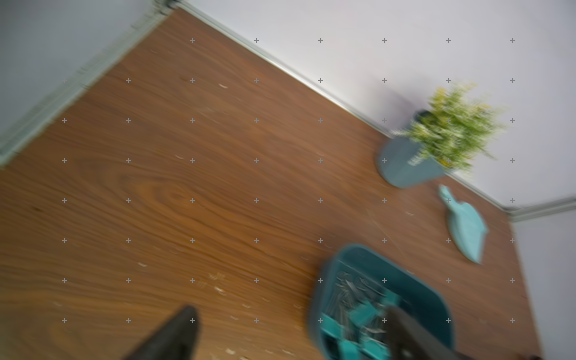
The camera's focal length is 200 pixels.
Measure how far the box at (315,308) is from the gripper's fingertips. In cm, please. Around 22.5 centimetres
